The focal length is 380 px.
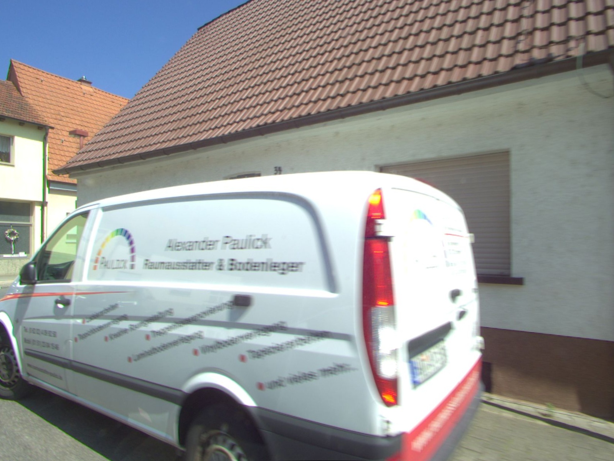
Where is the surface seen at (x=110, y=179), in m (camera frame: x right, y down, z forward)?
(-4.40, -1.10, 8.65)

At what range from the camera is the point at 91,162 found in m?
8.60

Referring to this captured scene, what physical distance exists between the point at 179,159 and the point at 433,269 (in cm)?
605

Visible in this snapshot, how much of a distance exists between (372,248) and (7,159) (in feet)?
65.1

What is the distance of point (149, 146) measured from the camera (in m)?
7.52

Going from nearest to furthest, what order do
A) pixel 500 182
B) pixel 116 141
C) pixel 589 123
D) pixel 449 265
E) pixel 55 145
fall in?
pixel 449 265
pixel 589 123
pixel 500 182
pixel 116 141
pixel 55 145

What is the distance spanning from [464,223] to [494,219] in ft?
5.29

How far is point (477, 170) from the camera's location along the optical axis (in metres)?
4.20

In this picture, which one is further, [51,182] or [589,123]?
[51,182]

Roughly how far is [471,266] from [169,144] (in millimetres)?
5957

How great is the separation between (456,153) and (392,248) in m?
3.09

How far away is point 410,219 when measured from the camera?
182cm

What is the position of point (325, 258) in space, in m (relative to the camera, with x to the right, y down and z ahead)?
(0.09, 0.13, 1.74)

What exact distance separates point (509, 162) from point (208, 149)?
4538 mm

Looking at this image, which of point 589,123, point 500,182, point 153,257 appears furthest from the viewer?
point 500,182

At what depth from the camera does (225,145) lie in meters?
6.13

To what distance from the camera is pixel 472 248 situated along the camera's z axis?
2.74 m

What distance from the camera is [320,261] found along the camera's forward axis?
5.54 feet

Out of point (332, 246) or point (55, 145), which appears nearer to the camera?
point (332, 246)

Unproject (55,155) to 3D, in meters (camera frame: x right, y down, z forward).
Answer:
(-11.71, -3.35, 18.15)

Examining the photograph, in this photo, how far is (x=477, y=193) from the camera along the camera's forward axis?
418 centimetres

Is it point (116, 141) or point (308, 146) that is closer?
point (308, 146)

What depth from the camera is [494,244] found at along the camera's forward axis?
4065 mm
